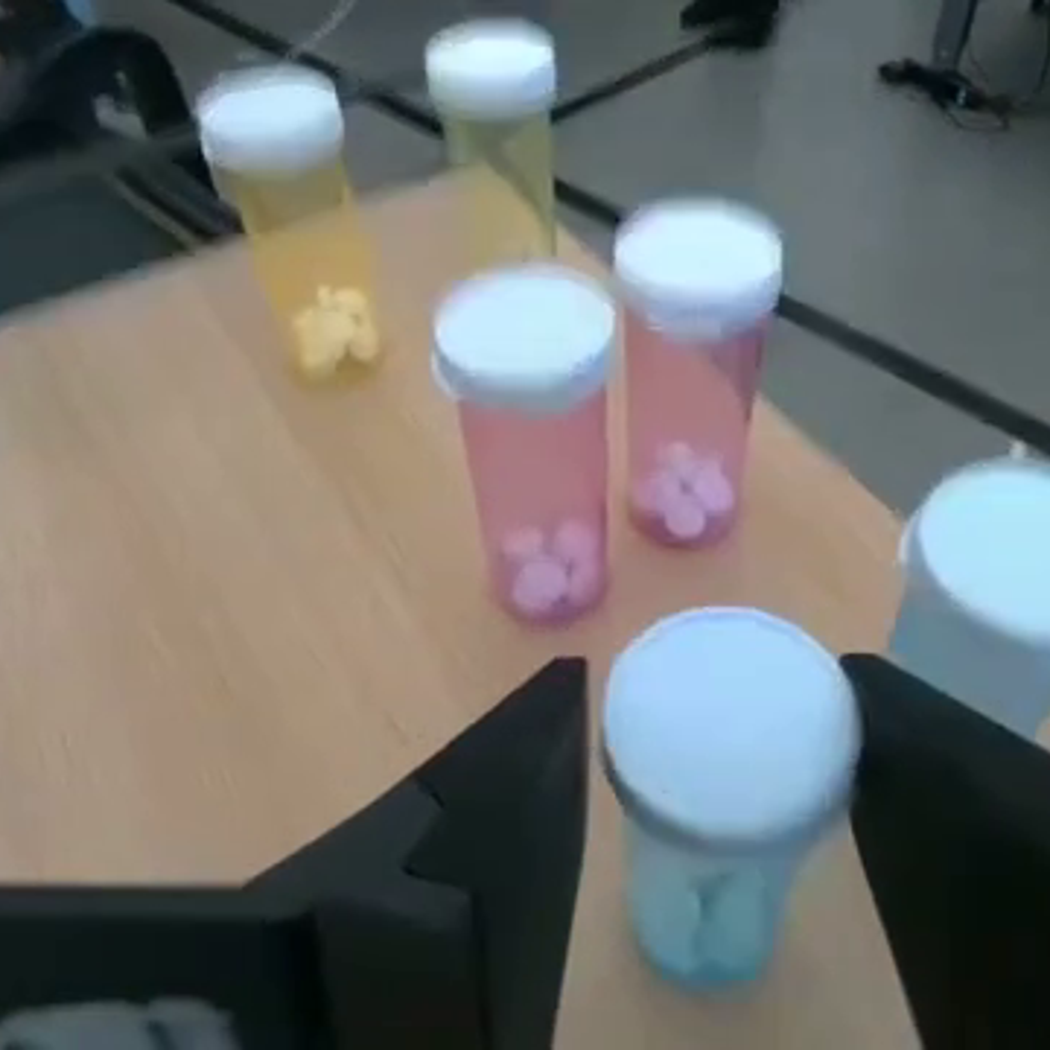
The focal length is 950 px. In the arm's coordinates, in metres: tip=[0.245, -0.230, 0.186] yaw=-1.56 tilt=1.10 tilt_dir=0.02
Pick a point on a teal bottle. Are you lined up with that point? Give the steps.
Teal bottle: at (730, 765)
Going straight down, the gripper lands at: (710, 691)
Gap right in the picture ≈ 0.000 m
Gap up in the picture ≈ -0.015 m
Picture right, in the arm's axes = (cos(yaw), sin(yaw)) = (cos(-1.56), sin(-1.56)) = (0.011, -1.000)
Picture up, in the arm's axes = (-sin(yaw), cos(yaw)) = (1.000, 0.011)
Move = gap right · picture right + gap up · picture up = 0.000 · (0.011, -1.000) + (-0.015) · (1.000, 0.011) = (-0.015, 0.000) m
New position = tip + move = (0.245, -0.230) + (-0.015, 0.000) = (0.230, -0.230) m
Length of the move = √((-0.015)² + 0.000²) = 0.015 m
Lined up (within 0.02 m)? 0.015 < 0.02, so yes
